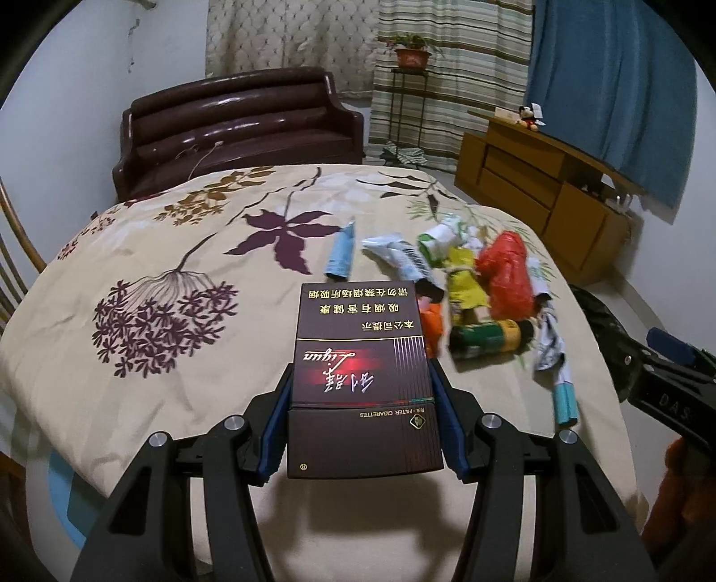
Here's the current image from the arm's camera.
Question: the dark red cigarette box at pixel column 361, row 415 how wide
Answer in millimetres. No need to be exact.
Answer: It measures about 52 millimetres.

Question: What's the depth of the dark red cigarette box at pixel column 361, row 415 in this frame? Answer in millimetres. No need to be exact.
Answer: Approximately 93 millimetres.

